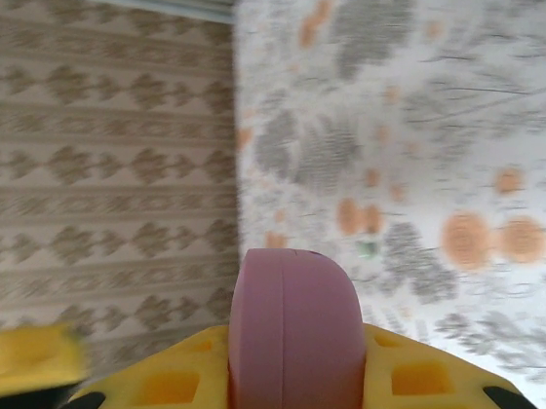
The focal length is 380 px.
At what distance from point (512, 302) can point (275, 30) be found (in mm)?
474

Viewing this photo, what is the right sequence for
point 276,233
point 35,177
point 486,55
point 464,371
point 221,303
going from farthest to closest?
point 221,303 > point 35,177 > point 276,233 > point 486,55 > point 464,371

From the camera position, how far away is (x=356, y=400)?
2.93 inches

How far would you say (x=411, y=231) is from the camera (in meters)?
0.316

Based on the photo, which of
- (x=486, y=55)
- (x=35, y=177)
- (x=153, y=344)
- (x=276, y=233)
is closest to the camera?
(x=486, y=55)

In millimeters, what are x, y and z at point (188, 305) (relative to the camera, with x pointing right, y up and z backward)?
(-169, -202, -771)

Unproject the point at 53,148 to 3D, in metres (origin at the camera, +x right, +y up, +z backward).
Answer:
(-0.383, 0.098, -0.672)

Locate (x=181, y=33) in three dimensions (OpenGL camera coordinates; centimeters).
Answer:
(-18.0, 33.9, -75.4)

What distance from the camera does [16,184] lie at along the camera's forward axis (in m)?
0.653

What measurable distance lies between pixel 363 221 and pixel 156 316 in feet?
1.724

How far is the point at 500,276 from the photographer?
0.798ft

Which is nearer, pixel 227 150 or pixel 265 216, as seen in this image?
pixel 265 216

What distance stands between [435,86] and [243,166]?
0.454 meters

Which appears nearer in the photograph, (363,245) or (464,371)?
(464,371)

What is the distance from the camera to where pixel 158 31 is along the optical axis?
736mm

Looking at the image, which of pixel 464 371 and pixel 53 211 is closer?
pixel 464 371

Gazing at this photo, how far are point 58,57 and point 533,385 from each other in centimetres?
78.7

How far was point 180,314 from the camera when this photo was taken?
2.509 ft

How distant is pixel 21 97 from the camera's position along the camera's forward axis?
0.652 metres

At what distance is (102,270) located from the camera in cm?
70.9

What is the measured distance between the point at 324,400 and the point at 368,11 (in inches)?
14.62

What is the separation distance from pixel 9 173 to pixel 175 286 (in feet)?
1.143

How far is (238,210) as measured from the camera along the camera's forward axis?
807 millimetres
